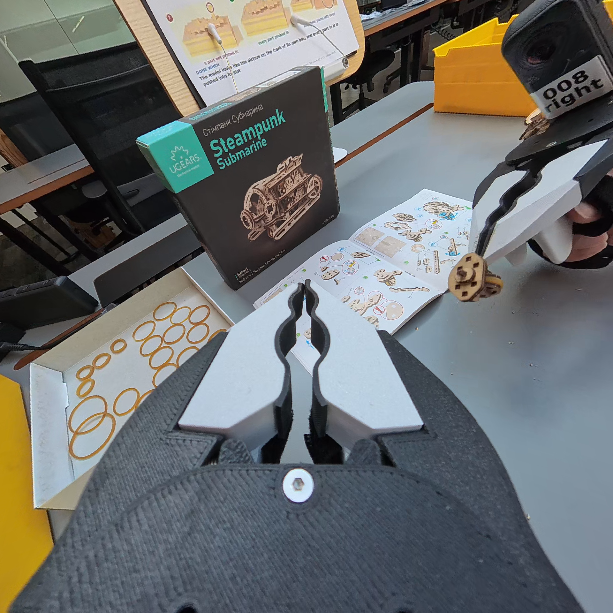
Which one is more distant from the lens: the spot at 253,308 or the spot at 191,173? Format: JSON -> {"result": "spot at 253,308"}
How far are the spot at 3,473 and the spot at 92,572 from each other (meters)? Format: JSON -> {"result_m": 0.27}
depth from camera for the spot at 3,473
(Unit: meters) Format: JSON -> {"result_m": 0.20}
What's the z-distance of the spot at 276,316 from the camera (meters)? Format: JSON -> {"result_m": 0.10}
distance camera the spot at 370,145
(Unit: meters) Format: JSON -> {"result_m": 0.53}
